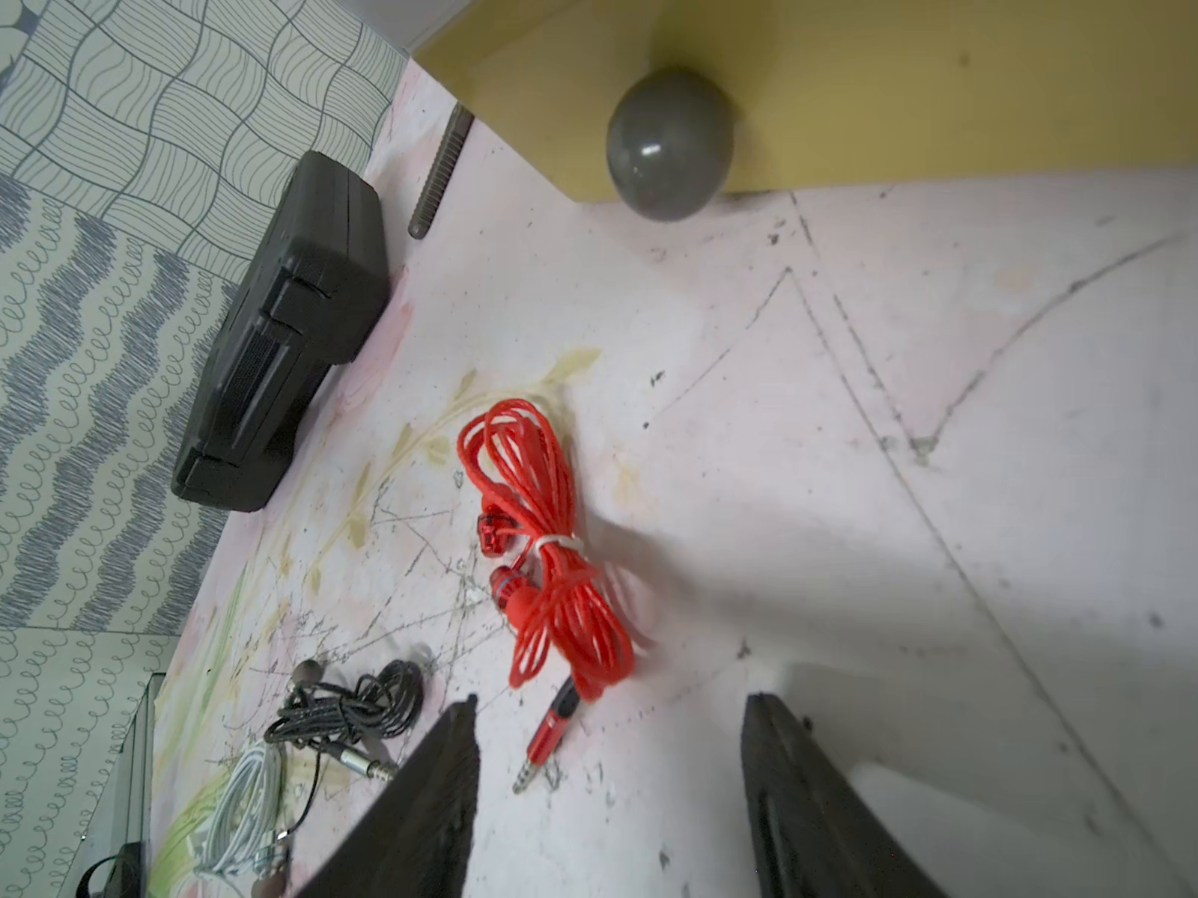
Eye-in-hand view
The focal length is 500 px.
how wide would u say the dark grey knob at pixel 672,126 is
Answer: ~0.028 m.
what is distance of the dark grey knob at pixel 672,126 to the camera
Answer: ~0.105 m.
